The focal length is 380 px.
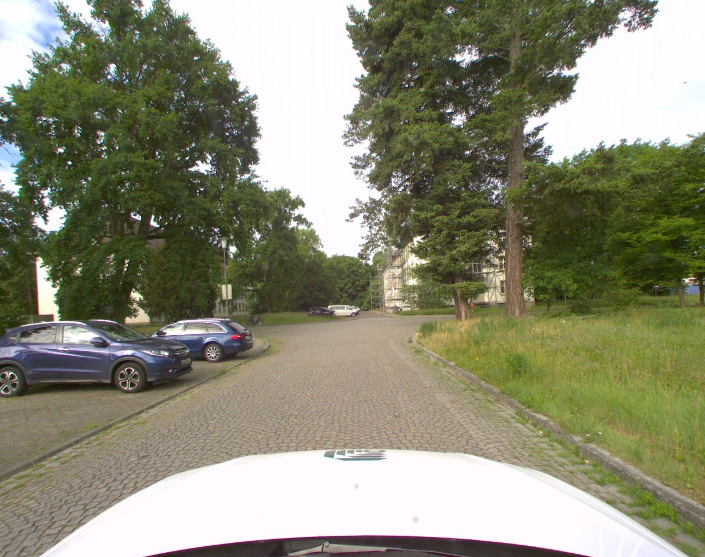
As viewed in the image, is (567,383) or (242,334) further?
(242,334)

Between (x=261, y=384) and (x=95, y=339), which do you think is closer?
(x=261, y=384)

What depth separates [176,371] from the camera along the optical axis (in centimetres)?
841

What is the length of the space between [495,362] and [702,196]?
910 inches

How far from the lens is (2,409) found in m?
6.85

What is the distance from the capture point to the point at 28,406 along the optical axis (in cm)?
695

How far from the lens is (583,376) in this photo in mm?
5604

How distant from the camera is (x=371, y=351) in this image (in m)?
13.0

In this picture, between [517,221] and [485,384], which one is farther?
[517,221]

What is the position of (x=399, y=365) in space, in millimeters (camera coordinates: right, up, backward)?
(1194, -2195, -9368)

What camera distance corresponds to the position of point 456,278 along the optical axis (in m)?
20.5

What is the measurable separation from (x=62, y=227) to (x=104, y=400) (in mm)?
29475

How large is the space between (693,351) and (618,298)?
67.5ft

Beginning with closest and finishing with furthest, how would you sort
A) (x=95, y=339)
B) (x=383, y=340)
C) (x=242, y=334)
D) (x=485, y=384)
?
(x=485, y=384) → (x=95, y=339) → (x=242, y=334) → (x=383, y=340)

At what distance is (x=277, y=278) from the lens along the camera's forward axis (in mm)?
62531

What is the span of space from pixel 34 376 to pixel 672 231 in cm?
3225

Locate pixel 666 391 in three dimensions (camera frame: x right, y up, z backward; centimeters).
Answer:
(404, -144, -477)

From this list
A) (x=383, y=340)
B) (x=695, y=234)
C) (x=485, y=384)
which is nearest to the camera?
(x=485, y=384)

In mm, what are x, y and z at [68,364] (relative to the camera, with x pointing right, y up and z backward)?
(-6040, -1825, -7849)

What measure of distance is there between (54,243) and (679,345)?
36.2 m

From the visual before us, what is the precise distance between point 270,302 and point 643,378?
61932mm

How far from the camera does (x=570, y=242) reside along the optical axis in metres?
19.6

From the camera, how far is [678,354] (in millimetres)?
6495
